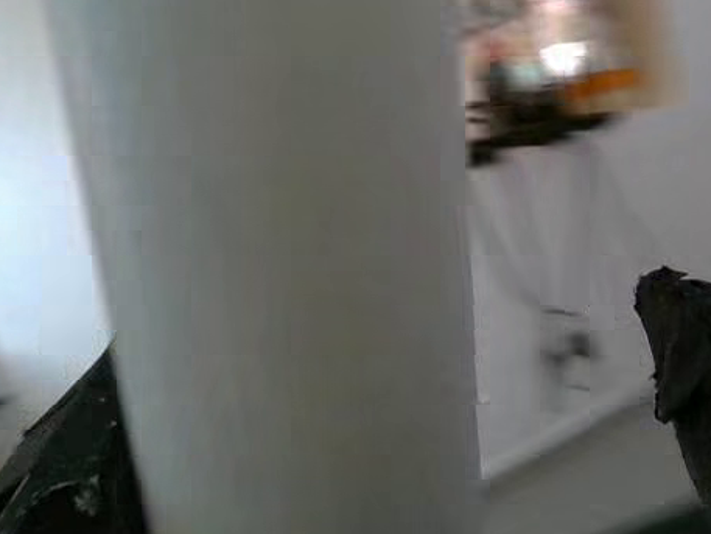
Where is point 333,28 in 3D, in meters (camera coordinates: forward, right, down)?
(0.057, -0.002, -0.022)

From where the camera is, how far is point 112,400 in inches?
2.72

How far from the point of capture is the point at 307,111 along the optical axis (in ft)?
0.18

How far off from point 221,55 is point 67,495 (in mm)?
44

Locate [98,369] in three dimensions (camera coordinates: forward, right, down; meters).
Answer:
(0.072, -0.028, 0.011)

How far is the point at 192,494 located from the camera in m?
0.06

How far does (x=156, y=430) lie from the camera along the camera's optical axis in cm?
6.5

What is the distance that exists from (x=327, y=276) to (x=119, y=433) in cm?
2.8

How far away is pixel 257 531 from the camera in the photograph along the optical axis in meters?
0.06

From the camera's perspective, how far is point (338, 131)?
56 millimetres

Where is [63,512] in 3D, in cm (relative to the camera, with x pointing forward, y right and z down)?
(6.3, -2.8, 2.3)

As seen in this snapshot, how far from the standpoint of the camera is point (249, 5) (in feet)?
0.18

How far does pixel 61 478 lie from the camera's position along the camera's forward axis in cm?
6.4

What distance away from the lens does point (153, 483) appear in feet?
0.22
